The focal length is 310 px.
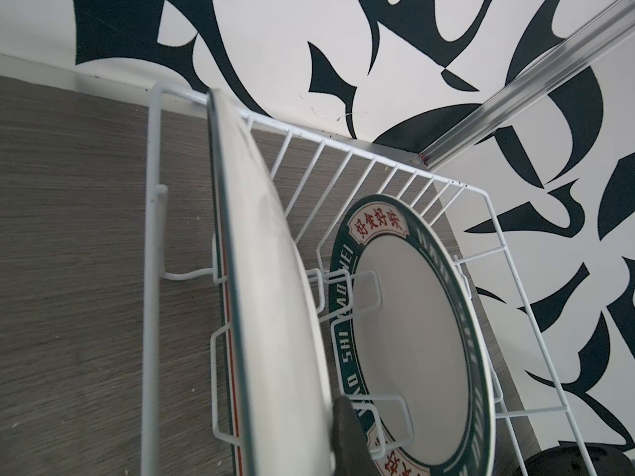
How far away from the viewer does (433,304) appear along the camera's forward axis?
0.553 ft

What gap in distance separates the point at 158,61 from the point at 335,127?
236mm

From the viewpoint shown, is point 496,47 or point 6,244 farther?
point 496,47

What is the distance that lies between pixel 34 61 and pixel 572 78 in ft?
2.080

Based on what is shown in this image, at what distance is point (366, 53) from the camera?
34.2 cm

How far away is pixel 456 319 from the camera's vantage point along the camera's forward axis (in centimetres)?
14.9

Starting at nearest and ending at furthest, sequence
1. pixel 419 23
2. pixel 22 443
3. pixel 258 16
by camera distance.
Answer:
pixel 22 443, pixel 258 16, pixel 419 23

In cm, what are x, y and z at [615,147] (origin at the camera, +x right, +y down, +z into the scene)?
(40.1, -11.4, 40.6)

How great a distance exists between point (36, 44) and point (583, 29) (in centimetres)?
60.9

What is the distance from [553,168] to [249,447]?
56.3cm

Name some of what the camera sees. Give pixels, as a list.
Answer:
- green-rim plate [411, 339]
- rack [151, 244]

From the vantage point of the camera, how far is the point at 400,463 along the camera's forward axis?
19.2 centimetres

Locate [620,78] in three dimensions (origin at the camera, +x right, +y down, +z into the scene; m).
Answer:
(0.402, -0.197, 0.399)

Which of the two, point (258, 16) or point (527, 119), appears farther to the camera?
point (527, 119)

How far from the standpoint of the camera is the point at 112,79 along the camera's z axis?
10.98 inches

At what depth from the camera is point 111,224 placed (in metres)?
0.220

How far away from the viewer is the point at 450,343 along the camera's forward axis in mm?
157

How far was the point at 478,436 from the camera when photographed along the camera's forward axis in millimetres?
136
